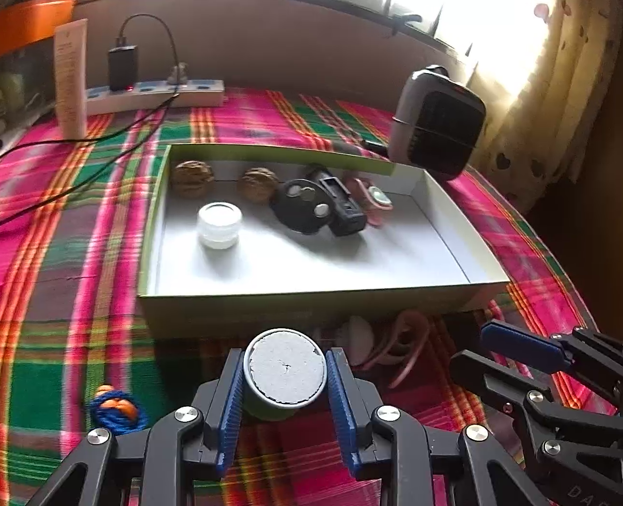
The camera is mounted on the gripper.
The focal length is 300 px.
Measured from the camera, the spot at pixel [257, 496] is 9 cm away.
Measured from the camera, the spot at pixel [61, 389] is 9 cm away.
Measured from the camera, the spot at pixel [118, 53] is 28 cm away.
